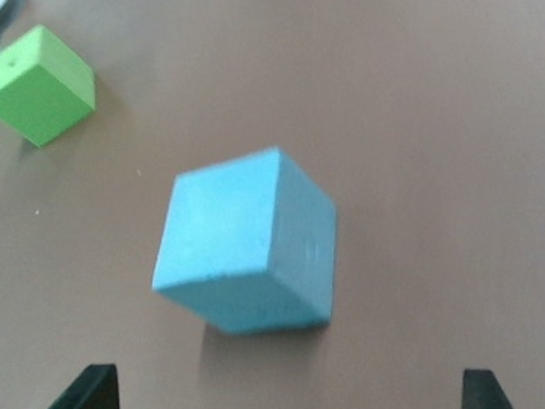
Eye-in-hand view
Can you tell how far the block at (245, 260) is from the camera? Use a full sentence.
The block at (245, 260) sits 0.240m from the camera.
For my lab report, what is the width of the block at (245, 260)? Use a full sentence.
To fit around the block at (245, 260), the fingers should spread 0.082m.
